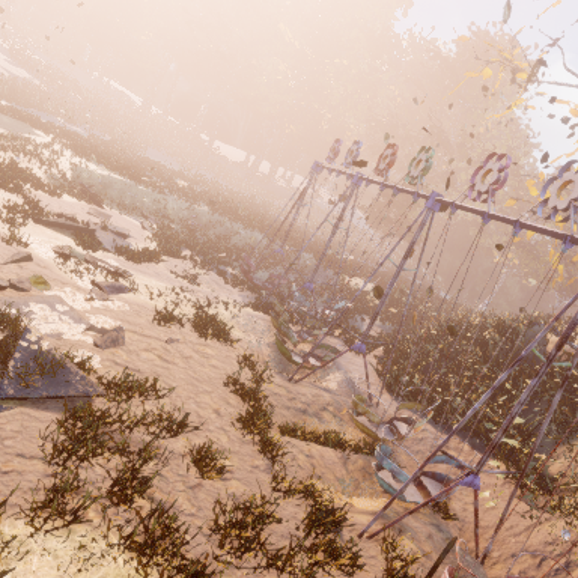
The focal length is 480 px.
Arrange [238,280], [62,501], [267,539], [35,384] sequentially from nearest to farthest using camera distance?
[62,501], [267,539], [35,384], [238,280]

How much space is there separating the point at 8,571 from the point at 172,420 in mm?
3955

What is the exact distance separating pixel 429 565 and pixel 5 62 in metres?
59.1

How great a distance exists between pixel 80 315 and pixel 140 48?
6871 centimetres

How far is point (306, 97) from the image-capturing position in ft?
276

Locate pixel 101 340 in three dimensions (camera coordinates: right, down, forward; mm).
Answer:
(-4150, 1241, 10930)

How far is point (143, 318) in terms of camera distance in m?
13.5

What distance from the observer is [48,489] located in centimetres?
623

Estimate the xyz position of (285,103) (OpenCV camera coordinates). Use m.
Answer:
(-0.30, -26.74, 76.93)

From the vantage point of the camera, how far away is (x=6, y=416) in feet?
24.4

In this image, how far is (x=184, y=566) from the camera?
5.87m

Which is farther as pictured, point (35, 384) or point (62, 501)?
point (35, 384)

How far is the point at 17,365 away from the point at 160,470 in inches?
124

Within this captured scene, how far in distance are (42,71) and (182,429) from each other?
57496 millimetres

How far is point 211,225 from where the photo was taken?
3204cm

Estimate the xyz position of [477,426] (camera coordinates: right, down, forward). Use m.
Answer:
(6.01, 4.41, 14.48)

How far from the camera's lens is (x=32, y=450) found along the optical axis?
22.7 feet

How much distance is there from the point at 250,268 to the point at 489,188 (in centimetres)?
1426

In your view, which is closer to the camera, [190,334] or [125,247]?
[190,334]

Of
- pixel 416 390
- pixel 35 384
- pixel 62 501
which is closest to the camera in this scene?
pixel 62 501

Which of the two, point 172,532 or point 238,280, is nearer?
point 172,532

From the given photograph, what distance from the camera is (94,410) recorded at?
784 cm

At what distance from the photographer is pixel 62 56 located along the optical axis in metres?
71.2
